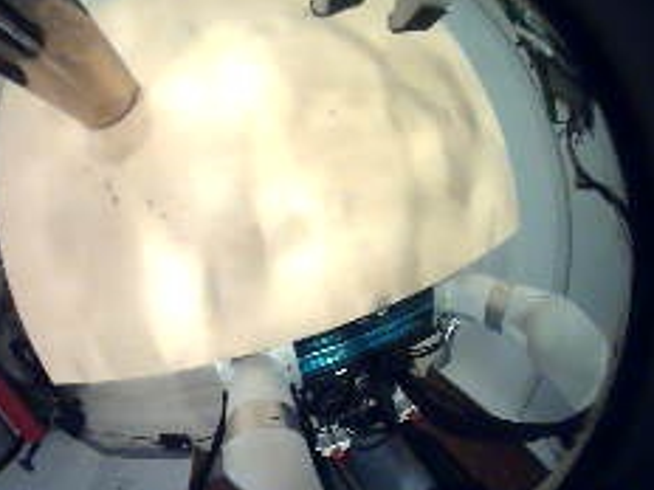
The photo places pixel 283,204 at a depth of 0.279 m.
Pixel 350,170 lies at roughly 0.317 m from the camera.
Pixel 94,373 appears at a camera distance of 0.166 m.
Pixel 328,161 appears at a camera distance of 0.302 m.
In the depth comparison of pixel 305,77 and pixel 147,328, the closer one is pixel 147,328.
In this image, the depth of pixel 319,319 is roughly 0.317 m.
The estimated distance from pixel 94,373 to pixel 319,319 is 0.409 m.
